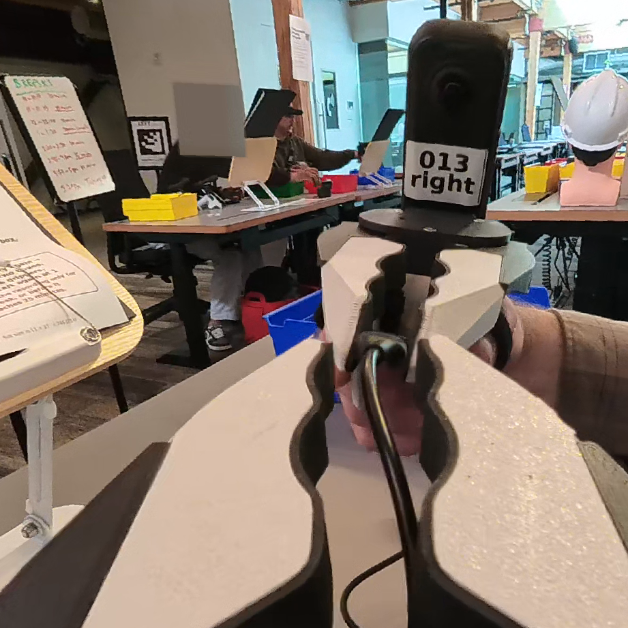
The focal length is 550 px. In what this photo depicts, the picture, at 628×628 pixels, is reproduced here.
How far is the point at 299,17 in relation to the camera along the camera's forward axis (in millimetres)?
4703

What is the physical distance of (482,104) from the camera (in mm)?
254

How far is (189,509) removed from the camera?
0.262ft

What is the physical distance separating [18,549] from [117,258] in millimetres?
3012

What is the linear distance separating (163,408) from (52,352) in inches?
13.44

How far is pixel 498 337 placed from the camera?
0.222 metres

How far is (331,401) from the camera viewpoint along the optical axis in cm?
12.4

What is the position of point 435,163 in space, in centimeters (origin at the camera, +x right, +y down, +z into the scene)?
(6.2, -7.1, 27.7)

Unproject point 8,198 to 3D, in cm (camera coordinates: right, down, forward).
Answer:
(-22.4, -8.0, 45.8)

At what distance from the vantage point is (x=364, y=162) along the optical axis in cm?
390.0

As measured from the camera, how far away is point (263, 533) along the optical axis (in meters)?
0.074

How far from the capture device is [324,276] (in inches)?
7.99
